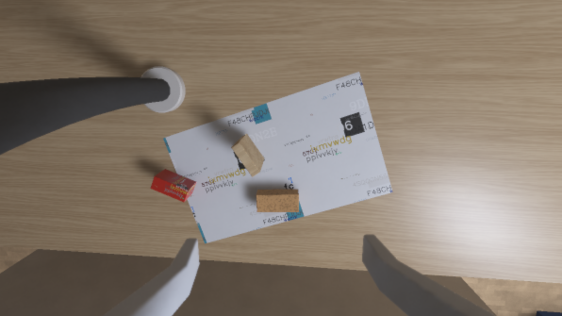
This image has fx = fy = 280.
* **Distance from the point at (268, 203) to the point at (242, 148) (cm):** 14.7
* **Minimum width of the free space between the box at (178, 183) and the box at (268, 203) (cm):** 13.1
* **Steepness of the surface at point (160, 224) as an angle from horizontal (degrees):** 0
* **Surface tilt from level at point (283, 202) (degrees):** 0
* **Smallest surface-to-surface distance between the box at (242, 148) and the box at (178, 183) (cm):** 13.3
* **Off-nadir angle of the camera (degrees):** 14
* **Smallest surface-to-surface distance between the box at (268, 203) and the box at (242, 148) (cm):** 5.7
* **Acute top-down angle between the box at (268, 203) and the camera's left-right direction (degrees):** 1
